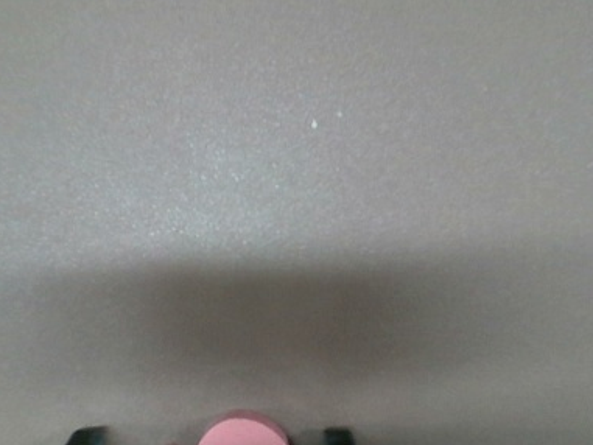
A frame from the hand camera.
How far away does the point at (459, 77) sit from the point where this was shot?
16.3 centimeters

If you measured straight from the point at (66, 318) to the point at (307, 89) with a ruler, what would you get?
8.7 centimeters

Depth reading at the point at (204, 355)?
15.6 centimeters

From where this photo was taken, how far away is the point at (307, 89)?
15.9 centimeters

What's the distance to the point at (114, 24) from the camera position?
15.6 centimeters

